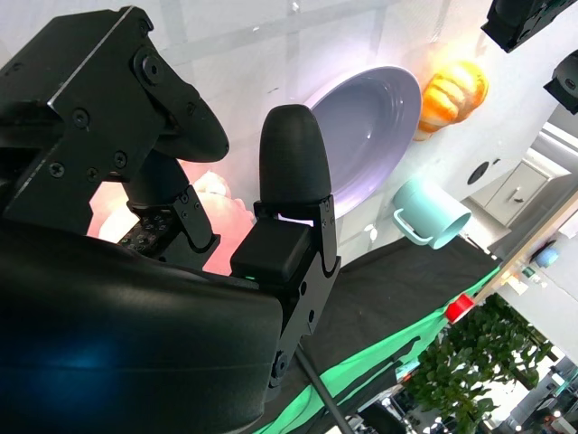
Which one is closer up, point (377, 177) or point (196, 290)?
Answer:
The closer one is point (196, 290).
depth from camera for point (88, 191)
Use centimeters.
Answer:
Somewhere near 7.2 cm.
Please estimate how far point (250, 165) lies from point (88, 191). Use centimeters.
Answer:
I get 26.0 cm.
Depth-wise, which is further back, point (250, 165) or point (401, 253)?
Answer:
Point (401, 253) lies farther out.
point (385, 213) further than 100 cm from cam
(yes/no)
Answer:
no
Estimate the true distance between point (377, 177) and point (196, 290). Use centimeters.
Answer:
approx 41.7 cm
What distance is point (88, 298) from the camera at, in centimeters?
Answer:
5.4 cm from the camera.
